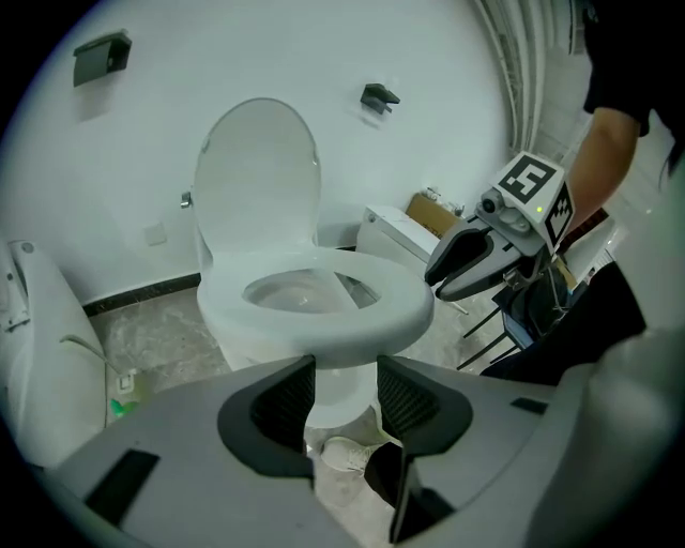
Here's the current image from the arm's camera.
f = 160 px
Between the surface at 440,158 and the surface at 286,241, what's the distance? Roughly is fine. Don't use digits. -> One hundred fifty-seven centimetres
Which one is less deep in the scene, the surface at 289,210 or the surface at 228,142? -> The surface at 228,142
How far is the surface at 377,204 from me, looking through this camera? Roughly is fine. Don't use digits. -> One hundred sixteen centimetres
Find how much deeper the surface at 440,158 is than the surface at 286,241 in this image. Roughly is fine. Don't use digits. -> Sixty-seven centimetres
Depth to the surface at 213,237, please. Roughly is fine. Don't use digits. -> Thirty-four centimetres
